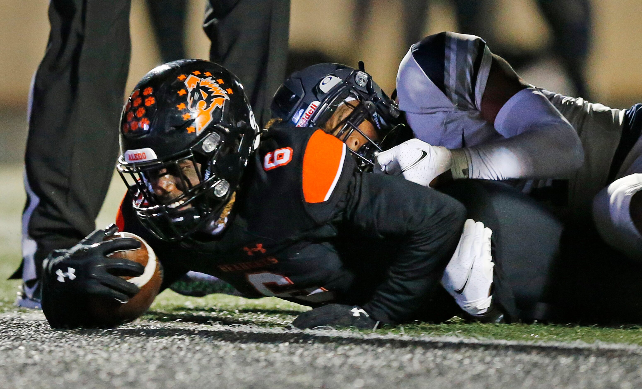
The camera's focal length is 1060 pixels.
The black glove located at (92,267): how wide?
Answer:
Somewhere near 0.10 m.
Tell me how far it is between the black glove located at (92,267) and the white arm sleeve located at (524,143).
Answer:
0.81 m
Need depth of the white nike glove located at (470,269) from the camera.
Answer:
That's 1.86 m.
